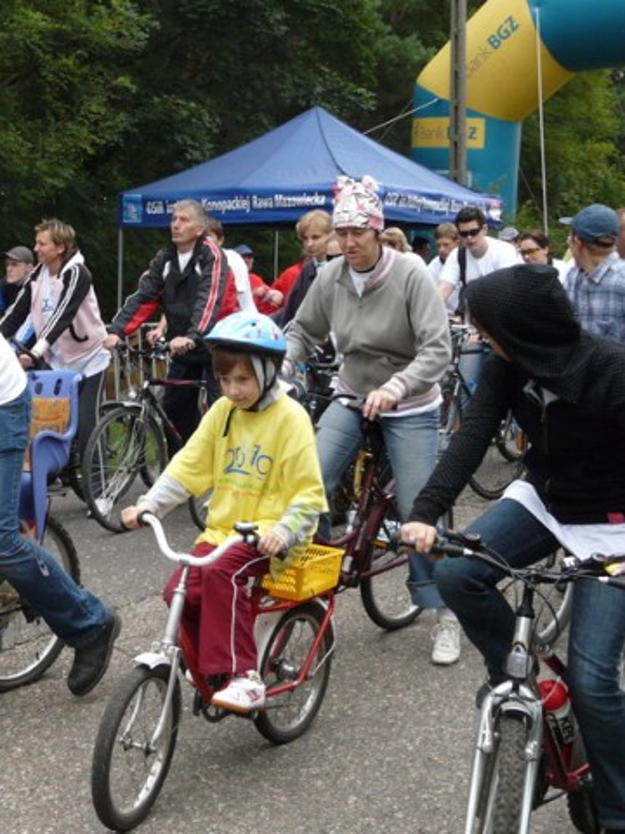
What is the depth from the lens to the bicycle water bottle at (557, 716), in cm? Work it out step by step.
Edge pixels: (551, 678), (565, 744)
Real span across the view ~ 17.6 cm
Span in the image = sqrt((565 - 551)**2 + (744 - 678)**2) = 67 px
Focal length ~ 1280 px
Depth = focal length * real span / span in the image = 1280 * 17.6 / 67 = 336.2 cm
